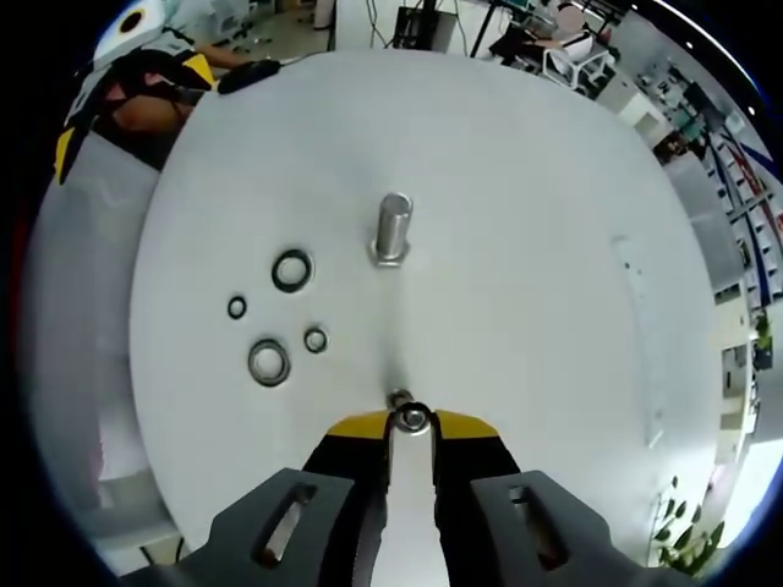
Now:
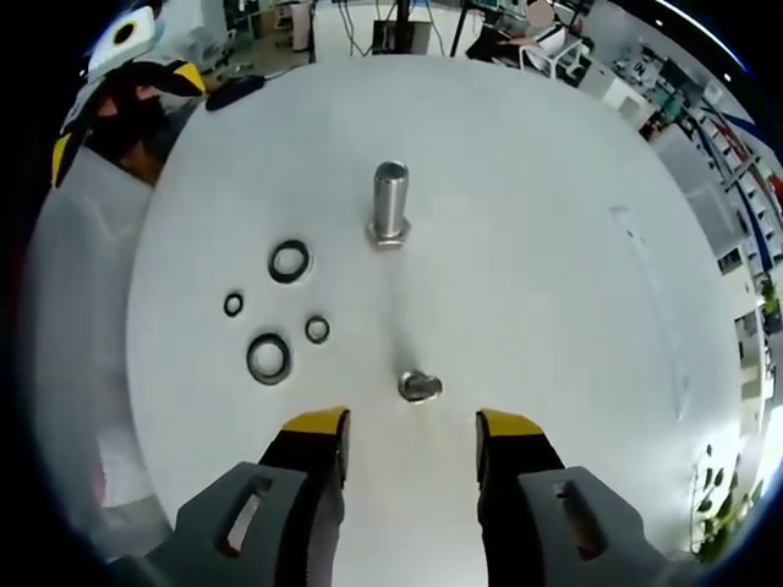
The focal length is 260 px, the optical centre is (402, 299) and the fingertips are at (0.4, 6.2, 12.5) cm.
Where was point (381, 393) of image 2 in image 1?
[370, 404]
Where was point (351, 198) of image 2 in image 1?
[356, 211]
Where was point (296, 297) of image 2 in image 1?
[297, 307]
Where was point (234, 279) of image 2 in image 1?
[237, 283]
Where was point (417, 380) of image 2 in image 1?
[403, 400]
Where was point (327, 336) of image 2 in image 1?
[324, 346]
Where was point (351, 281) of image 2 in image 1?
[350, 297]
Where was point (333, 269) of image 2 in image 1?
[333, 283]
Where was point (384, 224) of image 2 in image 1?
[386, 247]
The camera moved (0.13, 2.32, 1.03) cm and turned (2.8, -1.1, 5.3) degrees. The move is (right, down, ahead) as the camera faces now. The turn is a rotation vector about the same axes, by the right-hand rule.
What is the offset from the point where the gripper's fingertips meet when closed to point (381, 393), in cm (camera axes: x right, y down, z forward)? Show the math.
Match in image 1: (370, 404)
Lens distortion: too large to triangulate
Depth ≈ 15.4 cm
Right of the camera ≈ -1.3 cm
Down from the camera ≈ 5.8 cm
From the fingertips = (right, down, depth) − fingertips = (-1.3, 5.8, 15.4) − (0.4, 6.2, 12.5) = (-1.7, -0.4, 2.9) cm
Is that point where the fingertips would close? no
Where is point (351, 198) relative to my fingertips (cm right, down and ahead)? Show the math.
Match in image 1: (356, 211)
Lens distortion: too large to triangulate
Depth ≈ 20.1 cm
Right of the camera ≈ -4.2 cm
Down from the camera ≈ -8.3 cm
From the fingertips = (right, down, depth) − fingertips = (-4.2, -8.3, 20.1) − (0.4, 6.2, 12.5) = (-4.6, -14.5, 7.6) cm
Is that point where the fingertips would close? no
